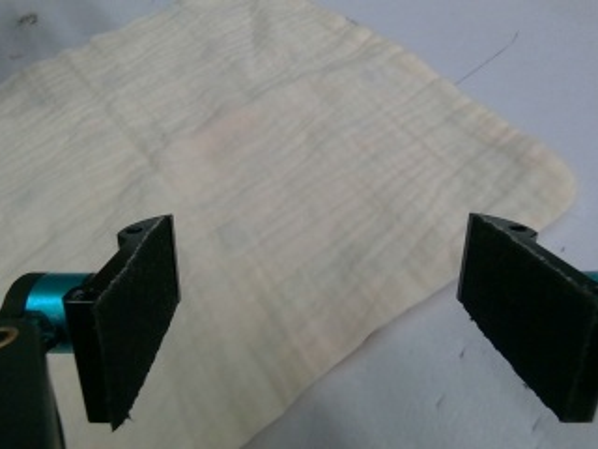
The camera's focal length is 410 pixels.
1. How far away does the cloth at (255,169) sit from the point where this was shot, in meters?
About 0.202 meters from the camera.
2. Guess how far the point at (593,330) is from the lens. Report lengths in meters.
0.067 meters from the camera.
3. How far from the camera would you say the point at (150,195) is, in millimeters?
The camera is 198 millimeters from the point at (150,195).
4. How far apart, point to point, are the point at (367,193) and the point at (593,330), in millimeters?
125 millimeters or so.
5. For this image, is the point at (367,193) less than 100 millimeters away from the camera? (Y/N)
N
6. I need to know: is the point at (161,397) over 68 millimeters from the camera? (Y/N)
Y
